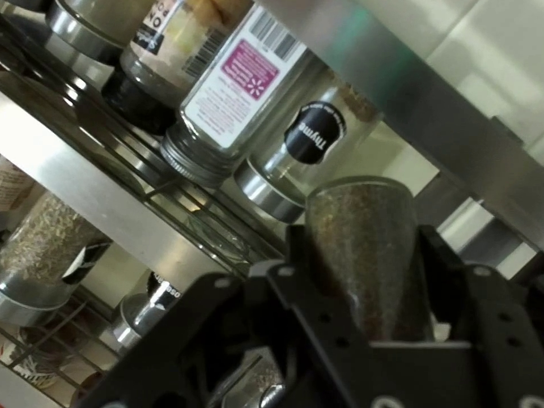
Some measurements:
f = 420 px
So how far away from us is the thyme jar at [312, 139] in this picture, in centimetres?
20.4

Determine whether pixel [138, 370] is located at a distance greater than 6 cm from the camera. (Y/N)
Y

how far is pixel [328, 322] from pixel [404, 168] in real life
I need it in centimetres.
18.3

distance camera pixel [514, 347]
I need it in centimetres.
8.4

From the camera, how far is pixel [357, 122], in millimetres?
205

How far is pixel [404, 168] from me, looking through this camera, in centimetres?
25.5

